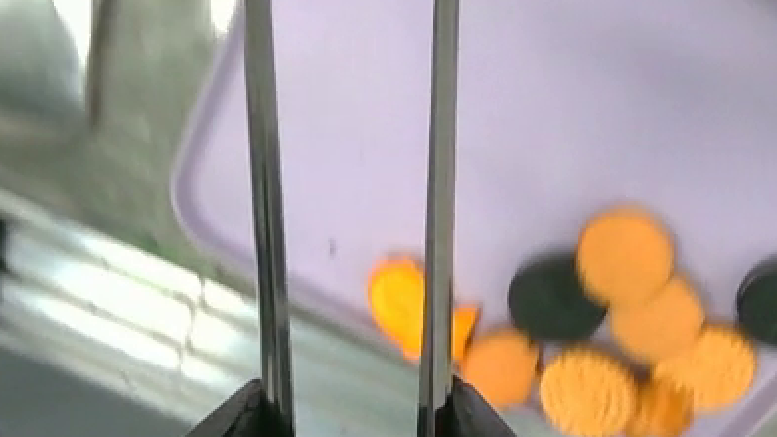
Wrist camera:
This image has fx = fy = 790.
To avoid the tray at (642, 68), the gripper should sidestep left.
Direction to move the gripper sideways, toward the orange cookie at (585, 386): right.
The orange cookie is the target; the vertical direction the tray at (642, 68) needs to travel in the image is down.
